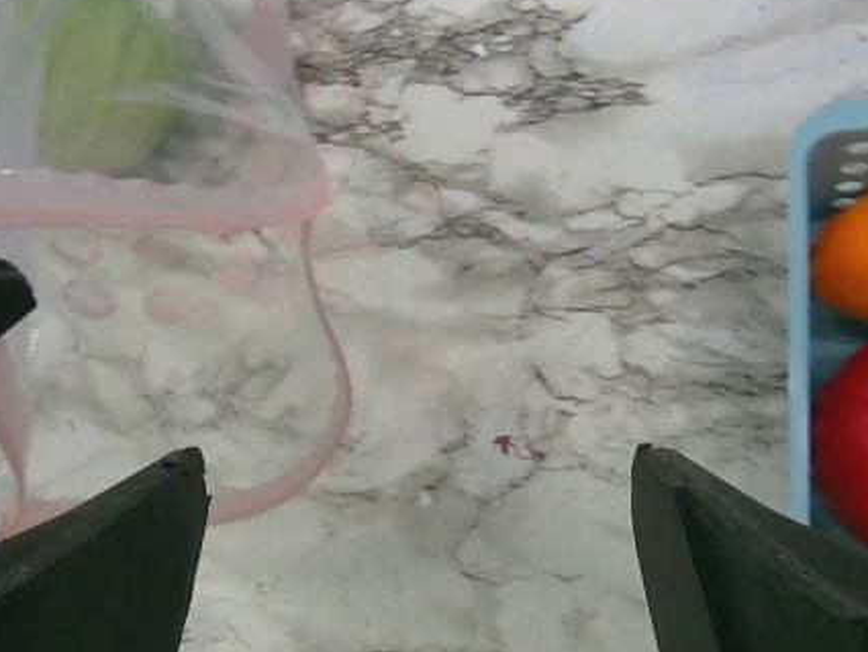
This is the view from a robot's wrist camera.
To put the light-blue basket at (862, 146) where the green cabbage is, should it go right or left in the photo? Left.
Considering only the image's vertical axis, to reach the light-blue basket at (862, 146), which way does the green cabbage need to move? Down.
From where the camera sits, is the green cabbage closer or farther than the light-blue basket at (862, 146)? Farther.
